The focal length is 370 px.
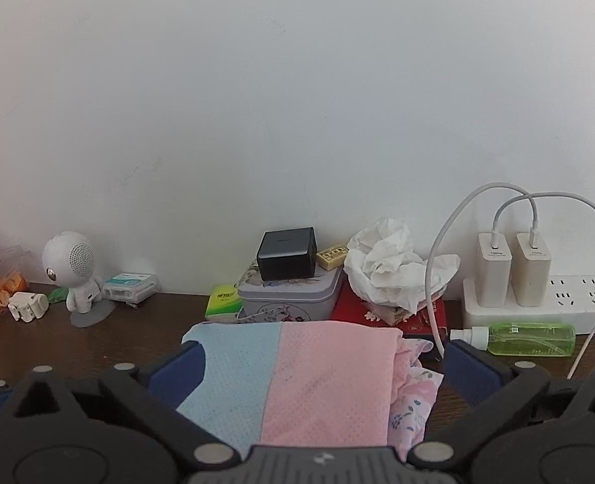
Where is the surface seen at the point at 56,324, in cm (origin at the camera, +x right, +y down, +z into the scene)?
(-39.1, 12.8, 50.5)

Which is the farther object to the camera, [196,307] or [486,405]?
[196,307]

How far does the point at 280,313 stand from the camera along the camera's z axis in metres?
0.389

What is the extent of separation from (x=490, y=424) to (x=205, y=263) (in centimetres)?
46.4

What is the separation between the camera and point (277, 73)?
0.351 metres

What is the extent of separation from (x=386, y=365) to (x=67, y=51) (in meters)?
0.549

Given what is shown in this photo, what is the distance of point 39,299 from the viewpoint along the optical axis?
535 mm

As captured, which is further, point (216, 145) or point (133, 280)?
point (133, 280)

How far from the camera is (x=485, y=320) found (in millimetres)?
322

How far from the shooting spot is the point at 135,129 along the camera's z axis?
1.421 ft

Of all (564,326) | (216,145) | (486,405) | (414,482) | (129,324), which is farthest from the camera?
(129,324)

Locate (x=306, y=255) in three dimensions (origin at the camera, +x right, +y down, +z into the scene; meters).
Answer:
(0.009, 0.013, 0.371)

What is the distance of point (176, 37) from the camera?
14.20 inches

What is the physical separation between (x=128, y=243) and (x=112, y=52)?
0.906ft

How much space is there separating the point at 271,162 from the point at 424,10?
0.222 meters

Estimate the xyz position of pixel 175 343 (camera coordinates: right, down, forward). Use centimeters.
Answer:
(-14.7, 12.0, 42.2)

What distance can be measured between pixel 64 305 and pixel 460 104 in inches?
25.58

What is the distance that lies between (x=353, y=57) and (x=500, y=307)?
27.9 centimetres

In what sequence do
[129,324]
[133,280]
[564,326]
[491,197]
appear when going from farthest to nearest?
[133,280] → [129,324] → [491,197] → [564,326]

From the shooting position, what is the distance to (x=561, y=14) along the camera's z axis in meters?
0.231

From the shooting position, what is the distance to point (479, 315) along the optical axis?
325 mm

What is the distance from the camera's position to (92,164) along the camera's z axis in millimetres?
482

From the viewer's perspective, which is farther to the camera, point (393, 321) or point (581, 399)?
point (393, 321)
